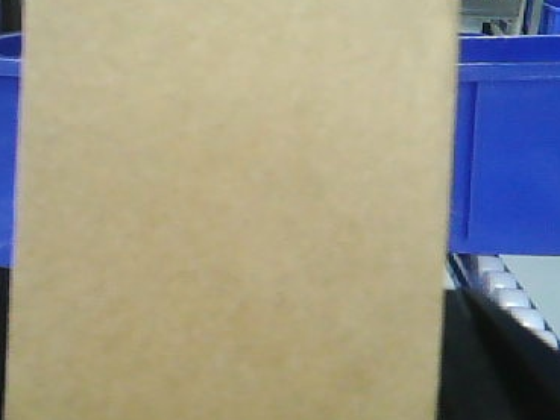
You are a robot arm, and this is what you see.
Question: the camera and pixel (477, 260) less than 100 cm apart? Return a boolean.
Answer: true

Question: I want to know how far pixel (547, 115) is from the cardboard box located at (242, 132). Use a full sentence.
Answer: The vector from pixel (547, 115) to the cardboard box located at (242, 132) has a length of 58.7 cm.

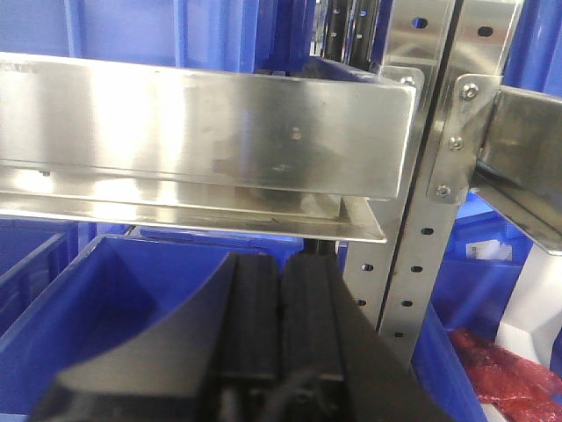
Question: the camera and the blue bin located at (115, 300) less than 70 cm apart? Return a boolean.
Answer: false

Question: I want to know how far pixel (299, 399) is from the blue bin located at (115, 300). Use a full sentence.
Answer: The vector from pixel (299, 399) to the blue bin located at (115, 300) has a length of 98.0 cm.

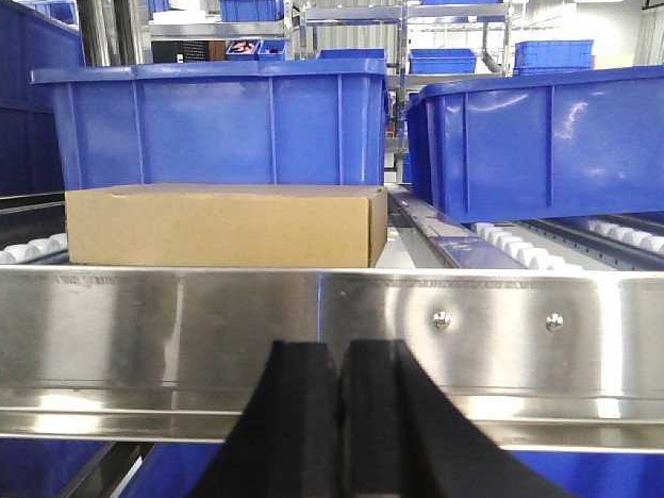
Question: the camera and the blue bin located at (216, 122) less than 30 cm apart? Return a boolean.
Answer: false

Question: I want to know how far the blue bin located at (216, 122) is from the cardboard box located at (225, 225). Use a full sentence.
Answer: The vector from the blue bin located at (216, 122) to the cardboard box located at (225, 225) has a length of 19.8 cm.

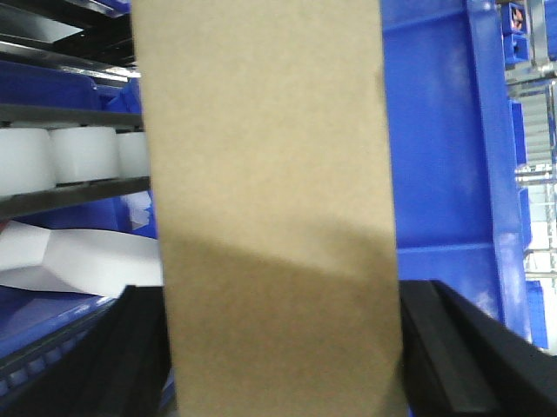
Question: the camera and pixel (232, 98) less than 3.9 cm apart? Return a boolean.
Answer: false

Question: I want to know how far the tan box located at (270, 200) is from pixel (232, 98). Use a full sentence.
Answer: The vector from the tan box located at (270, 200) to pixel (232, 98) has a length of 2.2 cm.

